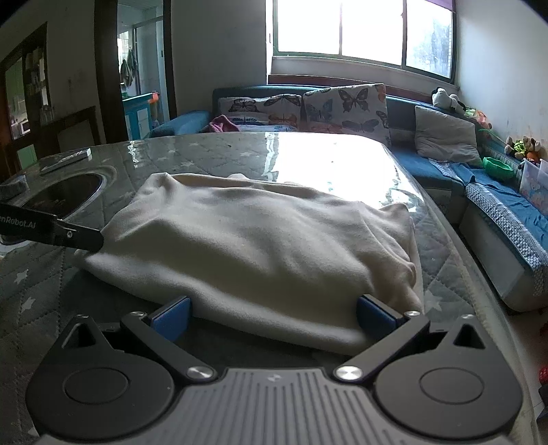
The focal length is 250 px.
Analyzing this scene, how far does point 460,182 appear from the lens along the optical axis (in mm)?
1183

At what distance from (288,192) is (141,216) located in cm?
14.2

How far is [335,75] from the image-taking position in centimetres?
203.2

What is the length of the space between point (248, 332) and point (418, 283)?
0.372ft

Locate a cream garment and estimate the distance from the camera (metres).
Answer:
(247, 246), 0.179 metres

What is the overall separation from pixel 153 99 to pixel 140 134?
58.7 centimetres

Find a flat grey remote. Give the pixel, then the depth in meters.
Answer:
[65, 161], 0.475 meters

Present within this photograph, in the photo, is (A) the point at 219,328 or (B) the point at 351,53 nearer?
(A) the point at 219,328

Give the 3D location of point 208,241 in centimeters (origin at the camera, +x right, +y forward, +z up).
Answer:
(-4.8, 17.8, -0.2)

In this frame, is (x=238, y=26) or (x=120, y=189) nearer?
(x=120, y=189)

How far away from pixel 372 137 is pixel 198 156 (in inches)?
60.25

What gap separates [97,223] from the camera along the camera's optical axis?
0.253 meters

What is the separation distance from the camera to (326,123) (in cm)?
159.5

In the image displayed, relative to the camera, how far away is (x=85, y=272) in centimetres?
18.4

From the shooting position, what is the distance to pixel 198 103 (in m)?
1.753

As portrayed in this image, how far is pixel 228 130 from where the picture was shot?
145.7 cm

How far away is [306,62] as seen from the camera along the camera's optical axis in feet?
6.511

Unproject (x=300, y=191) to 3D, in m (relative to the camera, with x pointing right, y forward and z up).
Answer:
(0.024, 0.245, 0.045)

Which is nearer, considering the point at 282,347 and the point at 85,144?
the point at 282,347
